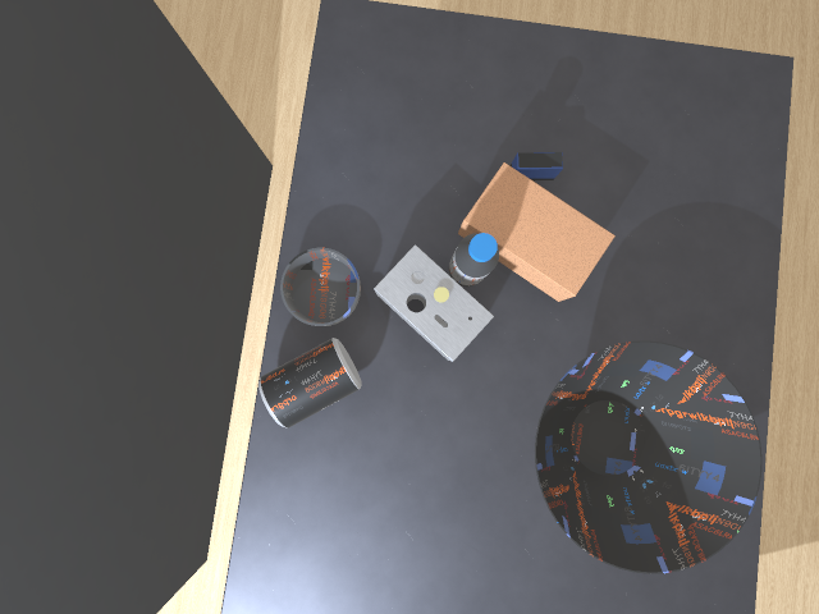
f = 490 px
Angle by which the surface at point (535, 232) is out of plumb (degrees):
90
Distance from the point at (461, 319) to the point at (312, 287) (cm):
21.3
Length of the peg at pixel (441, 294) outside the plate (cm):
0.7
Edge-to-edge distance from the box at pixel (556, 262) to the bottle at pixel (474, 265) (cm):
0.7
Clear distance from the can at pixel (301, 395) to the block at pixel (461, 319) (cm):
7.8
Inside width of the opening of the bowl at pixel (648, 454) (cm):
25.0
